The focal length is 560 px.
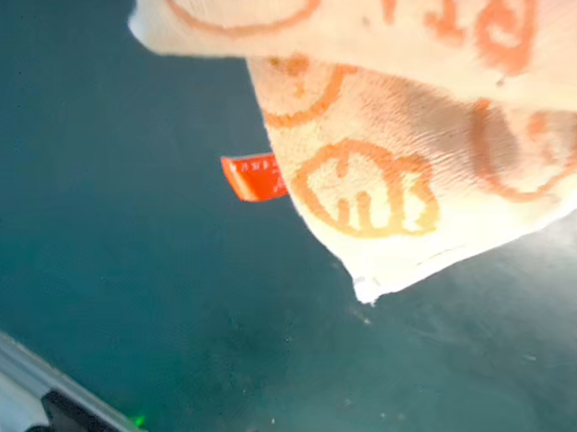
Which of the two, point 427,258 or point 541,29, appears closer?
point 541,29

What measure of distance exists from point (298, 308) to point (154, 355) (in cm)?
16.7

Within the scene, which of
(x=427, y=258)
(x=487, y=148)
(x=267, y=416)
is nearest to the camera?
(x=487, y=148)

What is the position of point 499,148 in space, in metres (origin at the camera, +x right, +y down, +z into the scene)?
(0.059, -0.018, 0.151)

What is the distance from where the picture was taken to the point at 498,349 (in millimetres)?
209

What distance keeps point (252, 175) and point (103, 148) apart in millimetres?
120

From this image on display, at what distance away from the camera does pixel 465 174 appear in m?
0.160

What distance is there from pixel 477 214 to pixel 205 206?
0.558 ft

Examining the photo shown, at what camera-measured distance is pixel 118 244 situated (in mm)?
388

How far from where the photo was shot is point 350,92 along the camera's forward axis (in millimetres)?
177

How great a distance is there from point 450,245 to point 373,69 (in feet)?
0.193

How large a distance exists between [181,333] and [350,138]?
9.18 inches

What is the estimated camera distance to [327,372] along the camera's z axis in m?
0.296

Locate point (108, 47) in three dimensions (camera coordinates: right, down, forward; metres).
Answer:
(-0.080, -0.077, 0.301)

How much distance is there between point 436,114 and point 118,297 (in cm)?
30.8

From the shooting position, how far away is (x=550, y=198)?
0.148 m

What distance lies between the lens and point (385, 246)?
0.195m

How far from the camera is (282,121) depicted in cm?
20.0

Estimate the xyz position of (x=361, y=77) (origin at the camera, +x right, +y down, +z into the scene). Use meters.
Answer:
(0.022, -0.040, 0.171)

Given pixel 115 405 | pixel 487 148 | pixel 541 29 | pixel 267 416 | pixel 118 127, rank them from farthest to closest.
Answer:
1. pixel 115 405
2. pixel 267 416
3. pixel 118 127
4. pixel 487 148
5. pixel 541 29

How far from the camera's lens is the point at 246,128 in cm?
25.6

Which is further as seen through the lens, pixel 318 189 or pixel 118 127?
pixel 118 127

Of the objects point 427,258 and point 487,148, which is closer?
point 487,148
